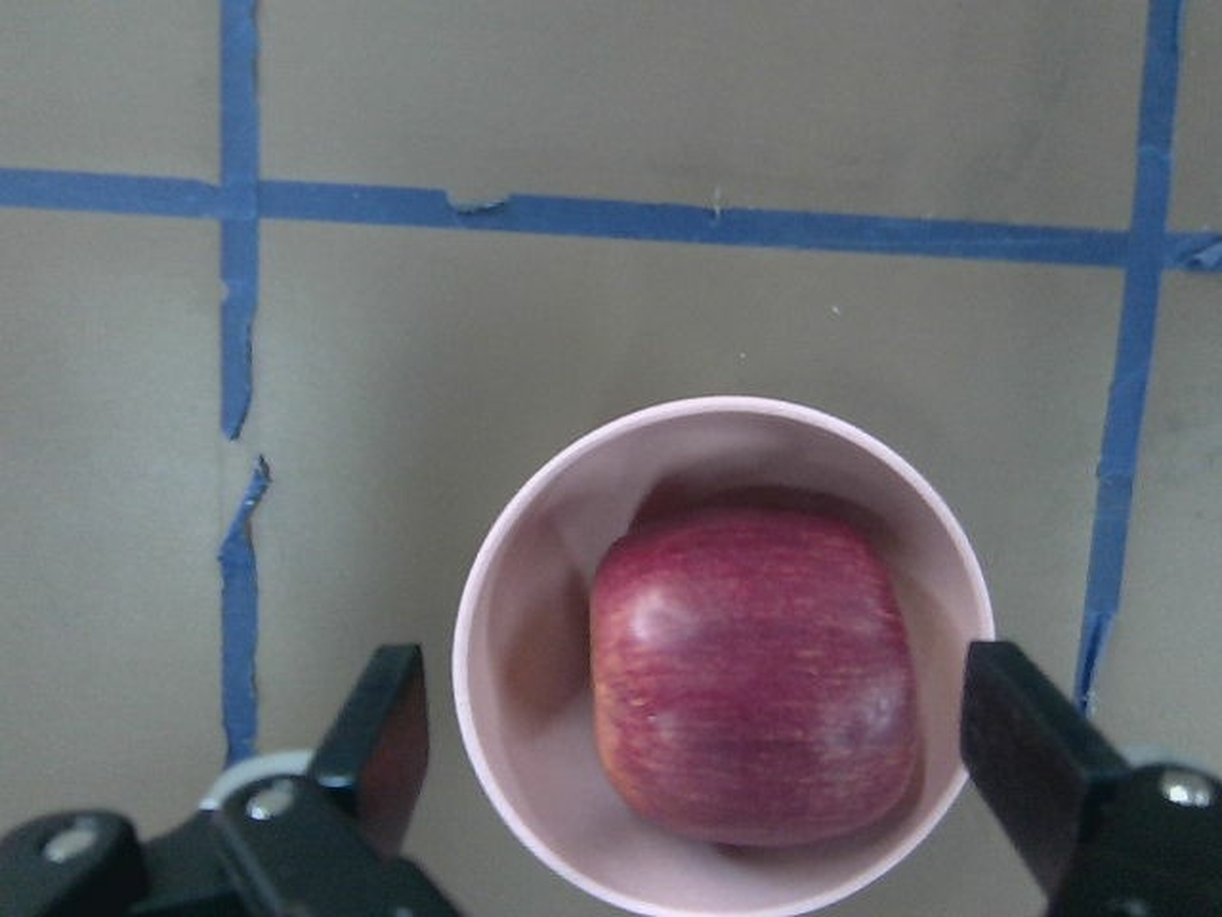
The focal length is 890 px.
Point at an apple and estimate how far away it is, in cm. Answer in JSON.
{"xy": [753, 677], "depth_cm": 18.2}
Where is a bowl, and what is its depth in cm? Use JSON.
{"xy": [669, 457], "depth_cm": 22.1}
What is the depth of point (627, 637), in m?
0.185
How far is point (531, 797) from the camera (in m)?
0.202
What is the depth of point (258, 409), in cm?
23.9
